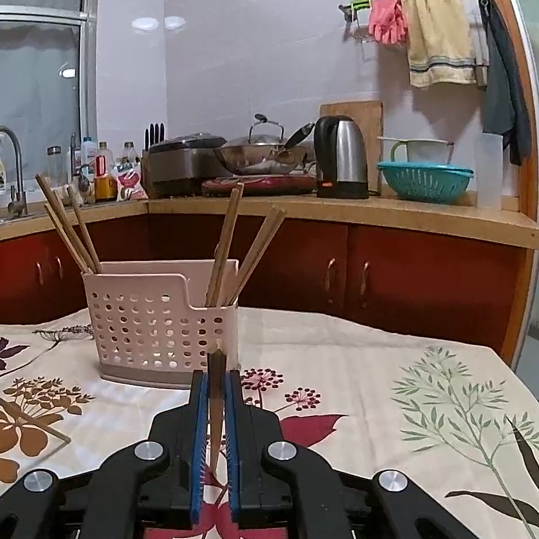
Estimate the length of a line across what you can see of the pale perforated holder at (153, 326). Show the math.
Real size: about 16.1 cm
Opposite edges: (159, 261), (161, 387)
Size in the image = sqrt((161 - 159)^2 + (387 - 261)^2) = 126 px
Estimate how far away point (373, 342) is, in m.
0.54
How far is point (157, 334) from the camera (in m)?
0.41
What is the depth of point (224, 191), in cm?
108.4
